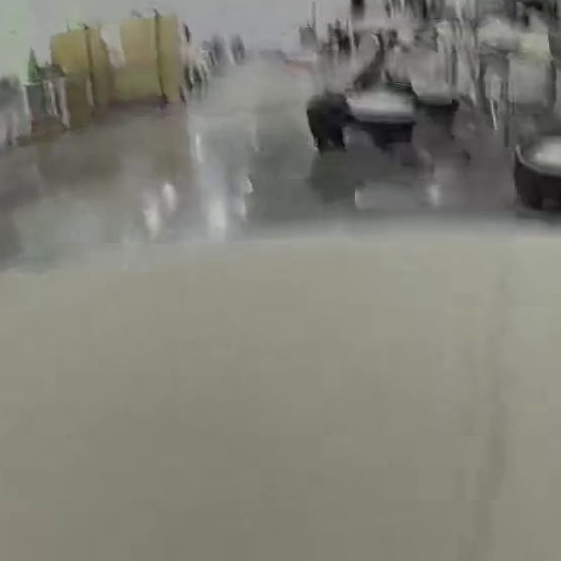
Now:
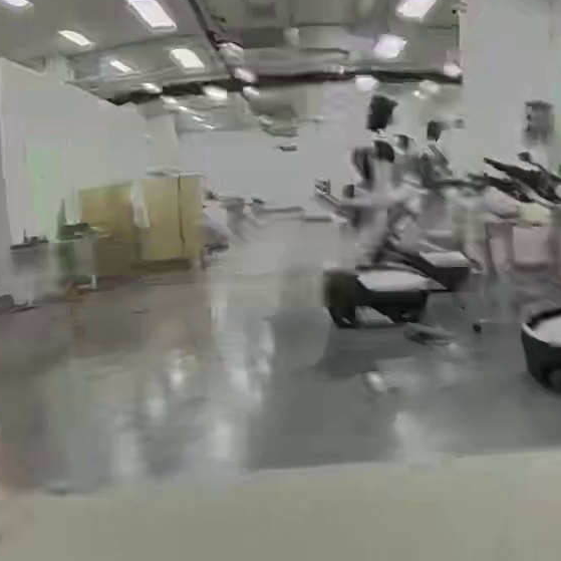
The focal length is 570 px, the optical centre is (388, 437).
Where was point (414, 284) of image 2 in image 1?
[404, 111]
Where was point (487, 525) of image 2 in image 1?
[483, 279]
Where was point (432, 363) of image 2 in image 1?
[418, 187]
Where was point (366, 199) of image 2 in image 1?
[356, 26]
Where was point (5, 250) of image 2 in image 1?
out of view
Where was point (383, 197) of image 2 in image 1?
[374, 24]
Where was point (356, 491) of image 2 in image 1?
[345, 249]
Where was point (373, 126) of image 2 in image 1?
out of view
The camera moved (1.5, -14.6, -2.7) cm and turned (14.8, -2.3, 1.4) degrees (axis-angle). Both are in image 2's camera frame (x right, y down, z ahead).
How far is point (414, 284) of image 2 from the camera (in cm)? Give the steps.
Match in image 1: (404, 111)
Lens distortion: too large to triangulate
Depth by eye: about 362.1 cm
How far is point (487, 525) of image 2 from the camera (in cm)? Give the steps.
Match in image 1: (483, 279)
Lens distortion: too large to triangulate
Depth by eye: about 80.4 cm
